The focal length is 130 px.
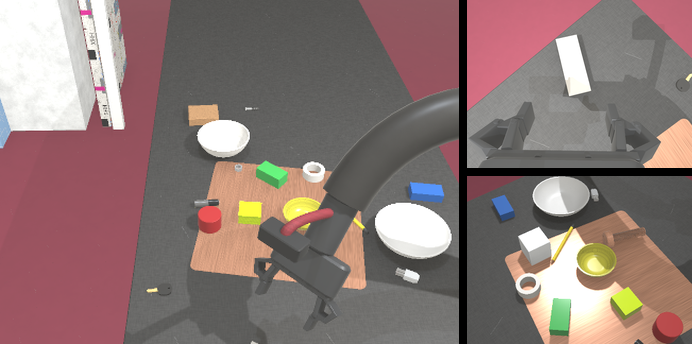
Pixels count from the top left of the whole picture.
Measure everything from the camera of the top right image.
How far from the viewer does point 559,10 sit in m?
1.157

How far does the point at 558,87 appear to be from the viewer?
0.839 feet

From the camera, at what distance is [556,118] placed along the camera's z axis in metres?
0.249

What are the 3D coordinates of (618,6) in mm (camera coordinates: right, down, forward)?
(85, -171, 279)

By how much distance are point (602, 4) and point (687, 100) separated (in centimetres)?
26.7

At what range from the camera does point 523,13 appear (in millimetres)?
1146

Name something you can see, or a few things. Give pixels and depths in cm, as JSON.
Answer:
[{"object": "key", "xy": [683, 84], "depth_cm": 25.9}, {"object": "block", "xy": [572, 65], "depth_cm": 23.8}]

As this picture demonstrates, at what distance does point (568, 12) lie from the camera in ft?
3.792

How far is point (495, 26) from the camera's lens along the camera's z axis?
1.126 metres

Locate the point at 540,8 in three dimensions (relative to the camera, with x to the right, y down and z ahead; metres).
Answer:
(-0.350, -0.678, 1.154)

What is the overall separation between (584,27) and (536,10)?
43.47 inches

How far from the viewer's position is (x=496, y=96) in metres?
0.251

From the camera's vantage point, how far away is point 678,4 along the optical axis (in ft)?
3.907

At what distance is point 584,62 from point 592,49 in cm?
3.2

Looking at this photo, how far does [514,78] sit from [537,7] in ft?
3.792
